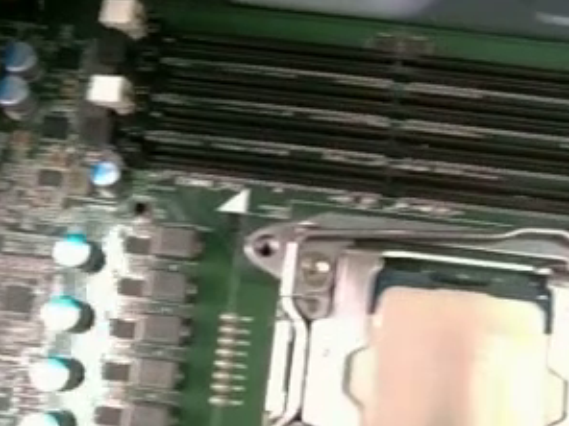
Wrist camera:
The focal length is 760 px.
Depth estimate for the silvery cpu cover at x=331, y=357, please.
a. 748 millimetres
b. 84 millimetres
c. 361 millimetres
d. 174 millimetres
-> d
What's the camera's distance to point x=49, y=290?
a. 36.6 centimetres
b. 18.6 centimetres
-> b
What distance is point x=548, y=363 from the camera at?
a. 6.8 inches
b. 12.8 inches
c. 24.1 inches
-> a
